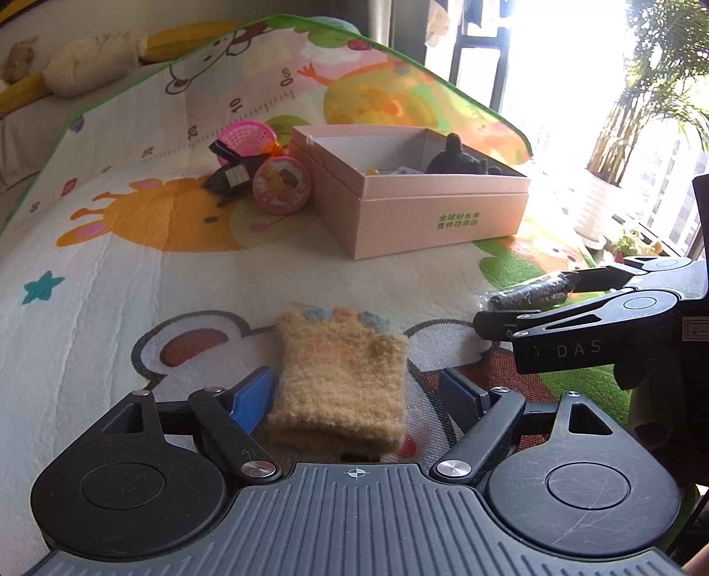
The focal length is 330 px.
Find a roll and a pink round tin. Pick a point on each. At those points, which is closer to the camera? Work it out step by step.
Roll: at (529, 294), depth ≈ 20.6 cm
Pink round tin: at (281, 180), depth ≈ 29.6 cm
Depths: 20.6 < 29.6
Closer: roll
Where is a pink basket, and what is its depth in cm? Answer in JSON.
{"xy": [246, 137], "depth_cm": 39.1}
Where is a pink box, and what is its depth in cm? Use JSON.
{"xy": [437, 217], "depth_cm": 26.4}
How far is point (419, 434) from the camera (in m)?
0.15
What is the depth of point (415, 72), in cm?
49.4
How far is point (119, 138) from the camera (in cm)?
52.2
